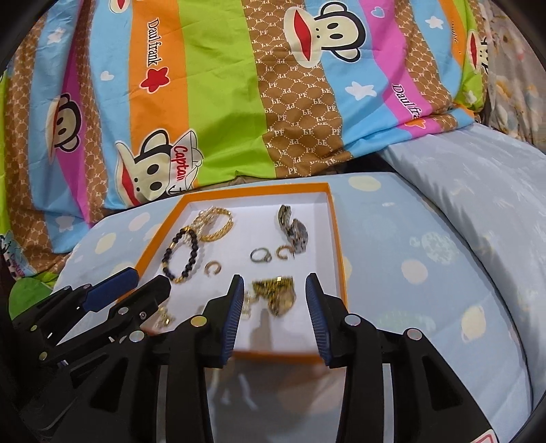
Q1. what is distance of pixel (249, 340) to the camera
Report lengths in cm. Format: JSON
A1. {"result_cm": 15.3}

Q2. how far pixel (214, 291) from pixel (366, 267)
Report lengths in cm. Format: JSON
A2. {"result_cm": 15.0}

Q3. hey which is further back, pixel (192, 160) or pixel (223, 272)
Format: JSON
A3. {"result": "pixel (192, 160)"}

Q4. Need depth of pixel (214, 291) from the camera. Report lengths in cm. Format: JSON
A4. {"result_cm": 19.6}

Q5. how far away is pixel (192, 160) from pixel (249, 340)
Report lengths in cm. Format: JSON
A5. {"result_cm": 35.7}

